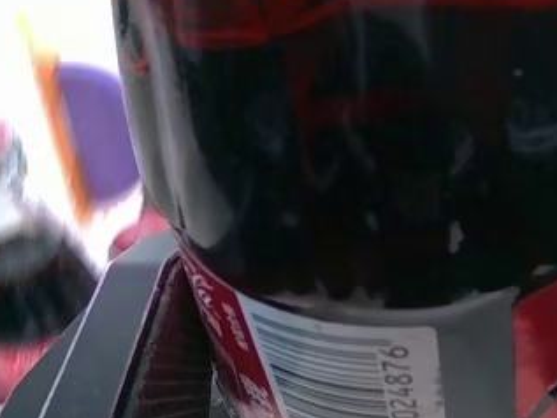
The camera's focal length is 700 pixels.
How far into the scene is the surface at x=115, y=332, counting from the camera? I need it in centimeters. Round it.
about 7 cm
Which is nearer to the camera, would you say: the surface at x=104, y=308 or the surface at x=27, y=297?
the surface at x=104, y=308
Find the distance between the surface at x=181, y=218 and the camera. I need it in centimeters. Round it.
about 6 cm
Find the distance between the surface at x=480, y=317 and the surface at x=115, y=332. I need it in centimeters. Round it.
about 4 cm
Find the real distance, not the image one, between the surface at x=104, y=308 and the surface at x=143, y=150. I need it in centimeters. Round it.
about 2 cm
I want to know how far the surface at x=522, y=360 is from the camera. I need it in centimeters. Round it.
about 6 cm
